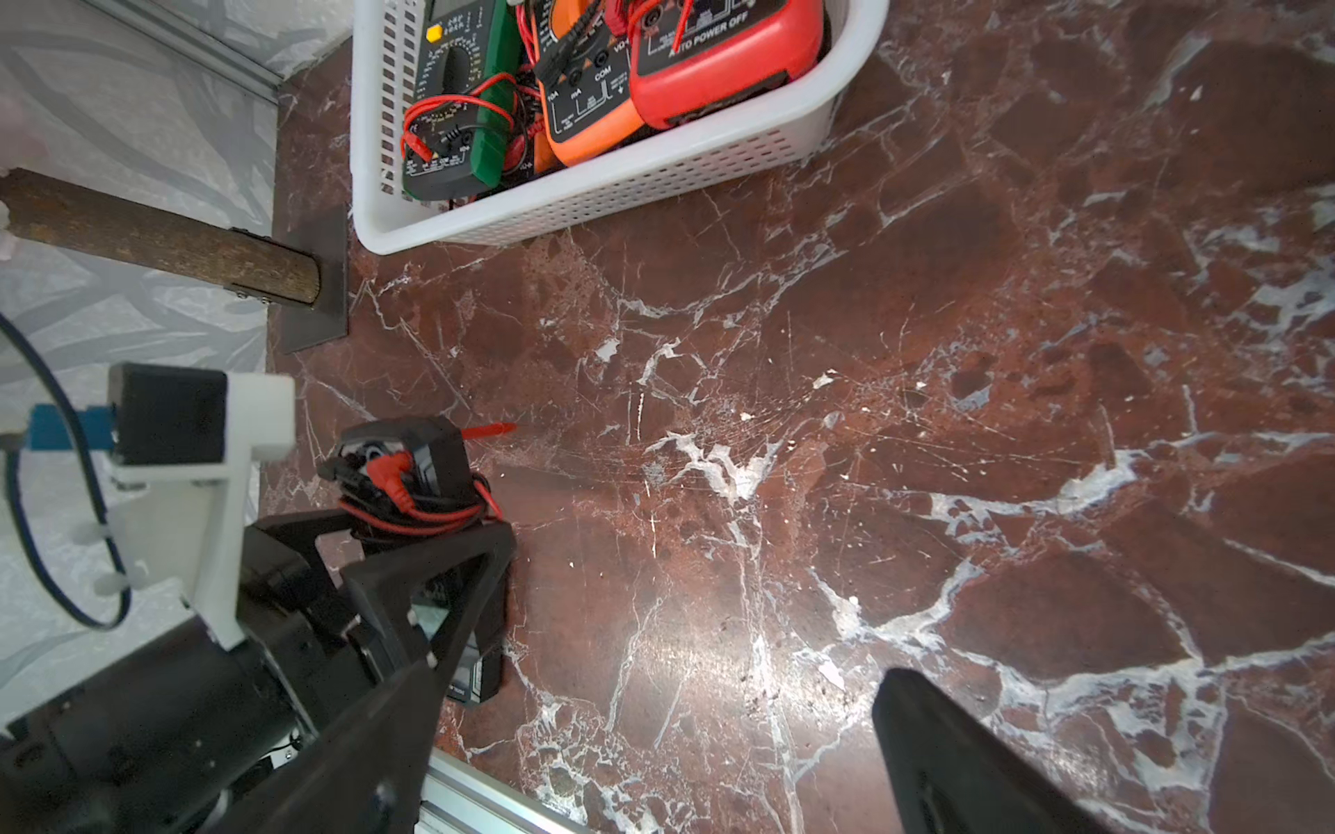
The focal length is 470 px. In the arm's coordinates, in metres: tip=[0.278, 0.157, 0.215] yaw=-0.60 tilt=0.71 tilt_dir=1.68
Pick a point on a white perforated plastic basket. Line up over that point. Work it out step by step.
White perforated plastic basket: at (549, 201)
Where the gripper would land: (827, 532)
Gap right in the picture ~ -0.124 m
Gap up in the picture ~ 0.169 m
Picture right, in the arm's axes = (cos(yaw), sin(yaw)) = (cos(-0.60), sin(-0.60)) = (0.825, -0.565)
Picture up, in the arm's axes = (-sin(yaw), cos(yaw)) = (0.565, 0.825)
Move = gap right * picture right + gap up * picture up = -0.124 * (0.825, -0.565) + 0.169 * (0.565, 0.825) = (-0.007, 0.209) m
New position = tip + move = (0.278, 0.157) + (-0.007, 0.209) = (0.271, 0.366) m
Distance to move = sqrt((-0.007)**2 + 0.209**2) = 0.209 m
Lined up before moving (within 0.02 m)? 0.209 >= 0.02, so no
